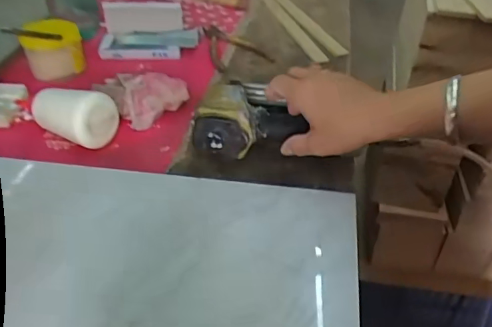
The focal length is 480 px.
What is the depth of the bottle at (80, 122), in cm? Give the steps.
Endpoints: (35, 95), (117, 130)
True span ≈ 10.7 cm
Span in the image = sqrt((117 - 35)^2 + (130 - 95)^2) = 89 px
Distance from the camera = focal length * true span / span in the image = 480 * 10.7 / 89 = 57.7 cm
